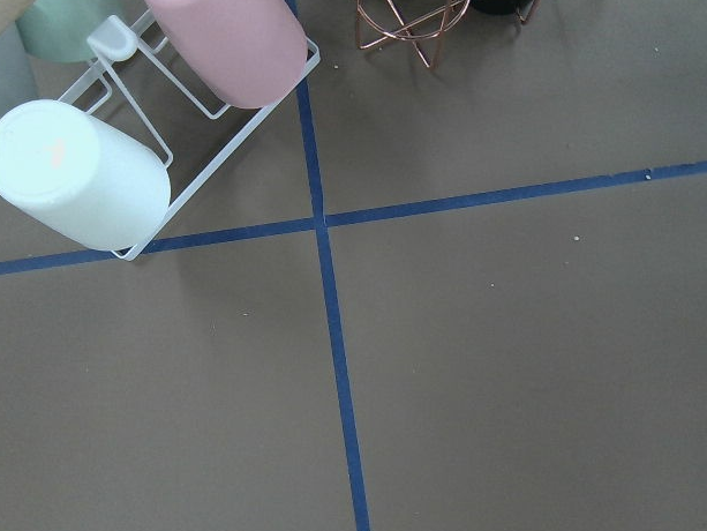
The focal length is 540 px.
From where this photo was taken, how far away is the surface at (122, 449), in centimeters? Estimated at 40.3 cm.
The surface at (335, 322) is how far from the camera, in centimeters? Estimated at 41.3 cm.
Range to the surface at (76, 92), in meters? Roughly 0.433 m from the viewpoint.
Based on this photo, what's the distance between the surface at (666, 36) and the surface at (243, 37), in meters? 0.351 m
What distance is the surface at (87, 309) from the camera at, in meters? 0.416 m from the camera.
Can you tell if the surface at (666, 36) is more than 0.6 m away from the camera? nope
